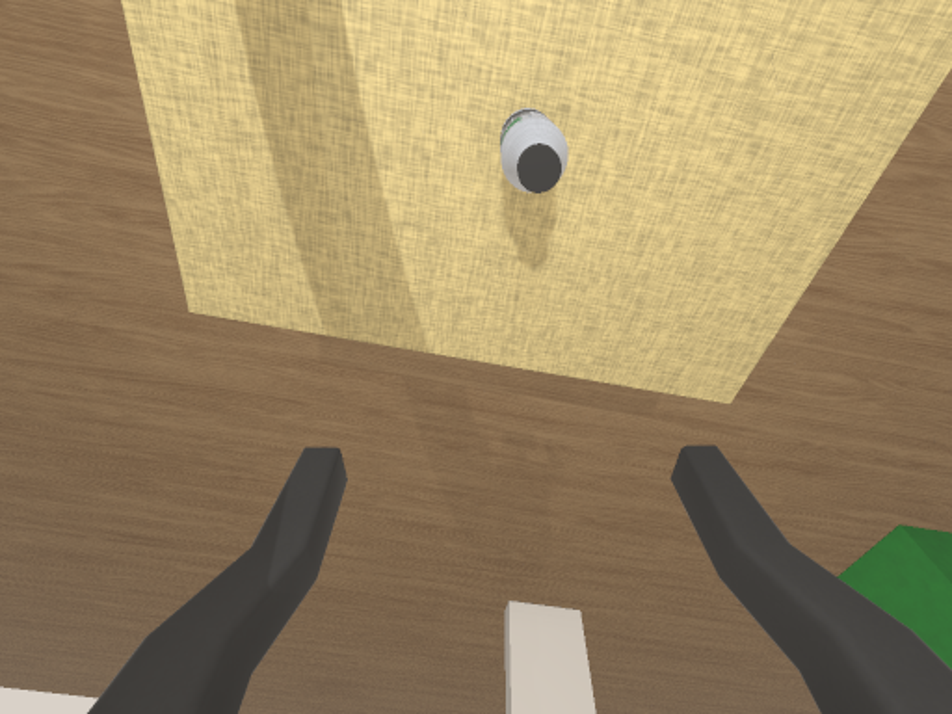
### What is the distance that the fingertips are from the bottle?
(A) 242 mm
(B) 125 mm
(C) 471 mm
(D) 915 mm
(A) 242 mm

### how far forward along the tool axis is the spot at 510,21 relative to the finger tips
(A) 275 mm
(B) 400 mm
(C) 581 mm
(B) 400 mm

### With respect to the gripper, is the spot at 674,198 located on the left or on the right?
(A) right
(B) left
(A) right

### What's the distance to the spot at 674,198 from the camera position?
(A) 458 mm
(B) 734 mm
(A) 458 mm

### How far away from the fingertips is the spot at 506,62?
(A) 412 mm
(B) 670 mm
(A) 412 mm

